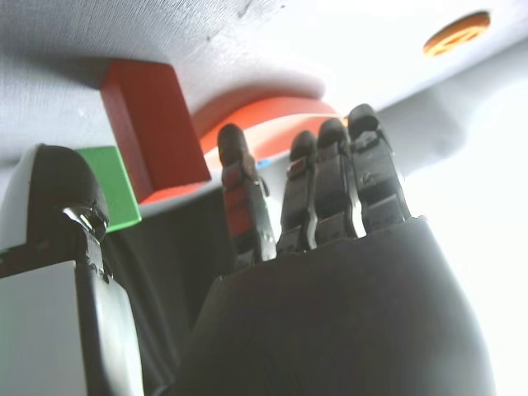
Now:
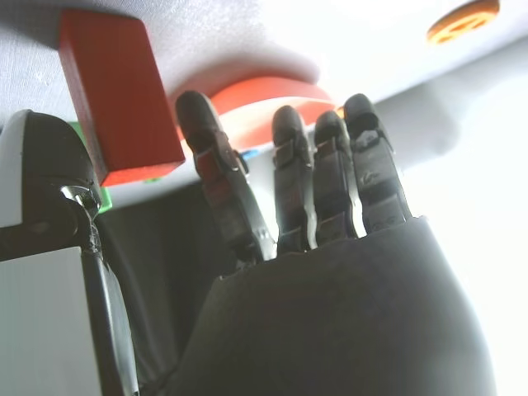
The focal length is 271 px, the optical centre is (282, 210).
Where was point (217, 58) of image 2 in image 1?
[232, 86]
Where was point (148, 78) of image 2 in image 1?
[177, 111]
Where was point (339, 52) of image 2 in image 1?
[341, 71]
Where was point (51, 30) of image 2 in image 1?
[95, 75]
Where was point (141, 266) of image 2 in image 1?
[160, 276]
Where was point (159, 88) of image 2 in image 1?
[187, 117]
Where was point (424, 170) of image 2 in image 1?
[432, 172]
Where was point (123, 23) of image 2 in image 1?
[155, 66]
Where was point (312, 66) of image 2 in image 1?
[318, 83]
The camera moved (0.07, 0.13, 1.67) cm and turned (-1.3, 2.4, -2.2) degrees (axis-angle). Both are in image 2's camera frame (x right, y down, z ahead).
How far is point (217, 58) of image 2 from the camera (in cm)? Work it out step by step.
In image 1: (232, 86)
Lens distortion: small
Without the rotation = (232, 86) rotated by (1.3, -2.4, 2.2) degrees = (225, 75)
Parallax in y = 75 − 58 = 17 px
Pixels from centre = 75 − 210 = -135 px
Depth = (focal length × move down − pixels from centre × move ahead) ÷ parallax = (271 × 0.13 − (-135) × 1.67) ÷ 17 = (35.23 − (-225.45)) ÷ 17 = 260.68 ÷ 17 = 15.3 cm
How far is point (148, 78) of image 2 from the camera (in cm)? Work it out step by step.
In image 1: (177, 111)
Lens distortion: small
Without the rotation = (177, 111) rotated by (1.3, -2.4, 2.2) degrees = (167, 98)
Parallax in y = 98 − 78 = 20 px
Pixels from centre = 98 − 210 = -112 px
Depth = (focal length × move down − pixels from centre × move ahead) ÷ parallax = (271 × 0.13 − (-112) × 1.67) ÷ 20 = (35.23 − (-187.04)) ÷ 20 = 222.27 ÷ 20 = 11.1 cm
